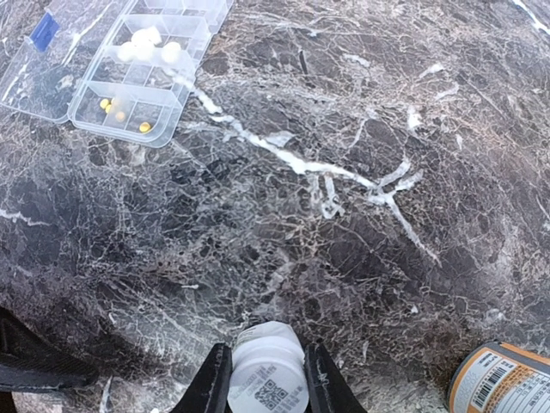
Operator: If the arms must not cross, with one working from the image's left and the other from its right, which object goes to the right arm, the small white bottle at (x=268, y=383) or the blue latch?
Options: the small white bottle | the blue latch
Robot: the small white bottle
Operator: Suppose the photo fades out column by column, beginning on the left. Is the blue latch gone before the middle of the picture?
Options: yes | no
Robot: yes
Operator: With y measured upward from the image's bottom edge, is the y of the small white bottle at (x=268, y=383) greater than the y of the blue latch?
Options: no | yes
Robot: no
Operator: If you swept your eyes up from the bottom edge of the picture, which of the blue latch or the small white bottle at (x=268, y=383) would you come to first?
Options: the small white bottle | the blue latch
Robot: the small white bottle
